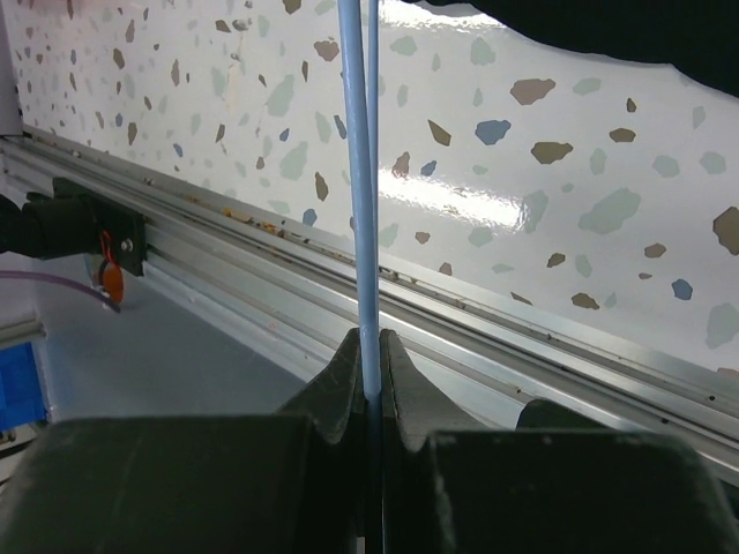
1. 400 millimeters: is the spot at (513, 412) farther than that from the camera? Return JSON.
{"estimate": false}
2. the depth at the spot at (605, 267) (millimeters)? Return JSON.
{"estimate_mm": 218}
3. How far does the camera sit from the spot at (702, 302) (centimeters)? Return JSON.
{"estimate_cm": 19.8}
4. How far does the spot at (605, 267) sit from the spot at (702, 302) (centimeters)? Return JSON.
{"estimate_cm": 4.2}
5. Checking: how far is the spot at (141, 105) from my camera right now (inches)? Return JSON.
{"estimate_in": 16.6}
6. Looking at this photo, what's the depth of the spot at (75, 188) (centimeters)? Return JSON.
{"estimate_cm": 53.3}
